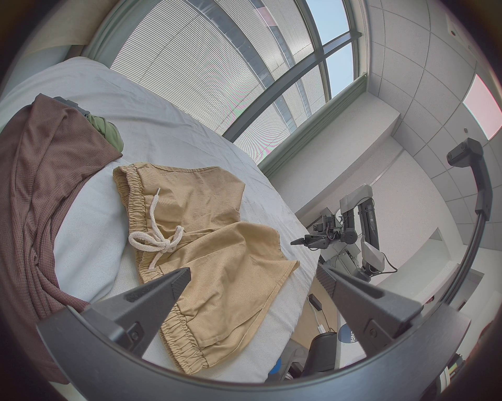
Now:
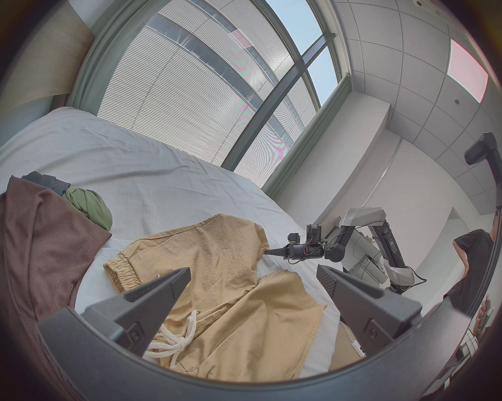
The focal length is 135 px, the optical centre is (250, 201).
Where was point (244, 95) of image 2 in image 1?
[257, 73]
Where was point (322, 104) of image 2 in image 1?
[333, 96]
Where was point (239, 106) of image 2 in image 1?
[249, 82]
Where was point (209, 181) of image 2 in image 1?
[209, 143]
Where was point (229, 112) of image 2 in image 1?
[239, 84]
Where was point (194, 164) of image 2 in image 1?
[197, 126]
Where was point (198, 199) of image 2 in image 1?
[197, 153]
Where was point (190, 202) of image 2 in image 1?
[190, 154]
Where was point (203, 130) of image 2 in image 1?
[210, 98]
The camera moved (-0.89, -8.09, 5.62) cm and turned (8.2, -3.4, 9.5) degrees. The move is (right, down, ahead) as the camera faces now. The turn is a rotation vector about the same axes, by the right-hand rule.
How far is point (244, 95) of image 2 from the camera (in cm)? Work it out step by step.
Same point in image 1: (257, 73)
Lens distortion: too large to triangulate
Depth ≈ 118.9 cm
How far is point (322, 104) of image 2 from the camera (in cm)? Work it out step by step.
Same point in image 1: (333, 96)
Lens distortion: too large to triangulate
Depth ≈ 177.4 cm
